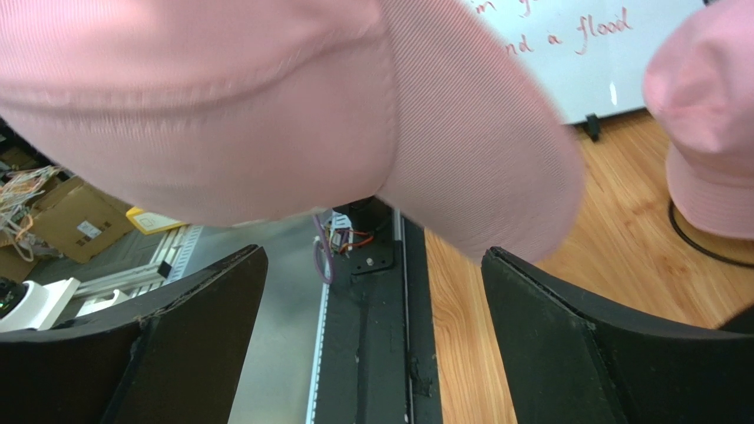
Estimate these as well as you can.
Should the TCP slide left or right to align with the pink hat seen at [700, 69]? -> right
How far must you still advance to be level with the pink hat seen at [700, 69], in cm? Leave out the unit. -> 21.2
